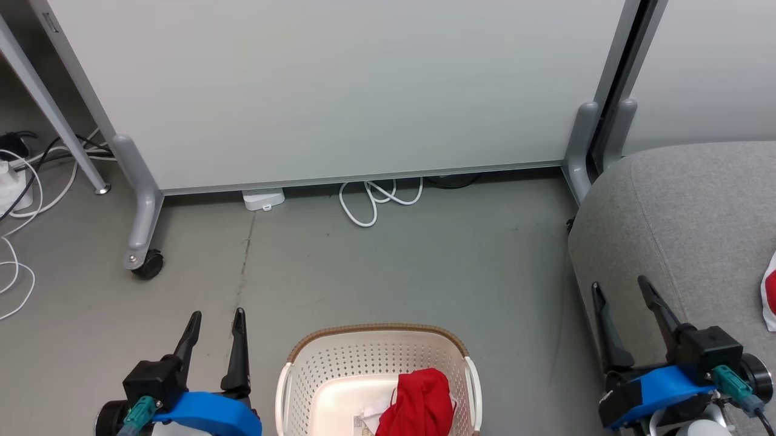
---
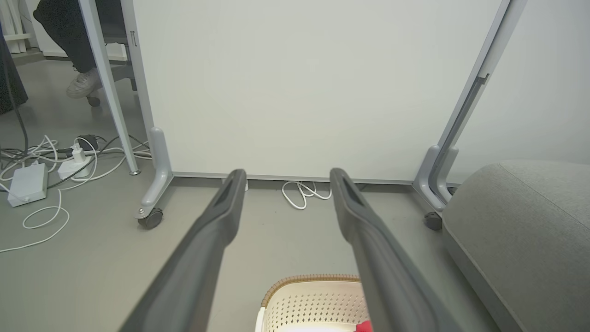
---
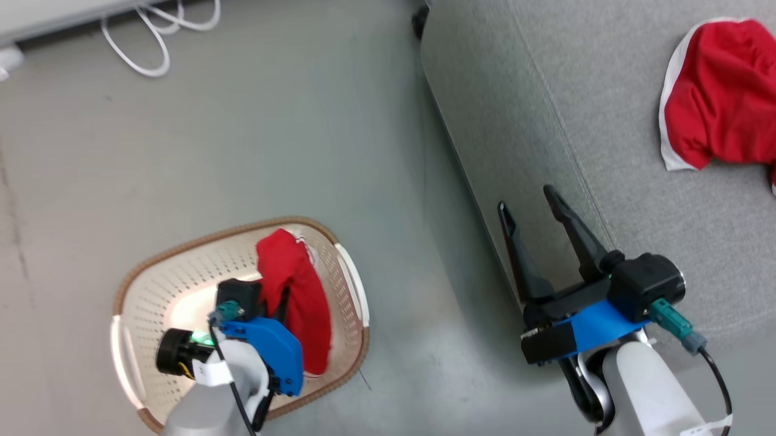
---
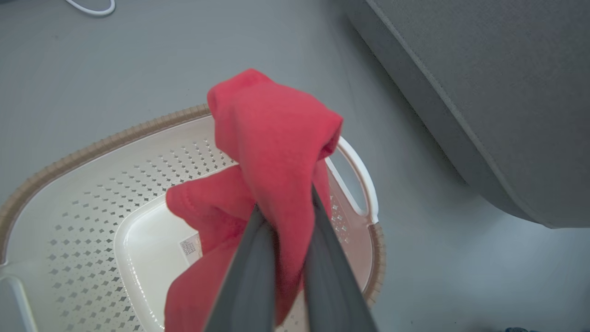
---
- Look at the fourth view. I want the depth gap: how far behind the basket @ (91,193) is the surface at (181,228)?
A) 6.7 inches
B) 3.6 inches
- B
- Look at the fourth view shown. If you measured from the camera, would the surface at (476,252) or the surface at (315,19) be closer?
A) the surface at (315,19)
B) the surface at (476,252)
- B
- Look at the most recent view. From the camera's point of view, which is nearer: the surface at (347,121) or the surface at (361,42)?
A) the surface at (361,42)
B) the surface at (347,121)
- B
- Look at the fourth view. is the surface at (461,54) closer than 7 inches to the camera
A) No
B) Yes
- A
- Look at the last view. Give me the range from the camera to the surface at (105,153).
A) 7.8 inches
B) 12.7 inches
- A
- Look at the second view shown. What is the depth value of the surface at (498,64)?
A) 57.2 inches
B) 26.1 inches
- B
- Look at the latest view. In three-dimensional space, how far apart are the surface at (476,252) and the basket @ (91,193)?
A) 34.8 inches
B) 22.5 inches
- B
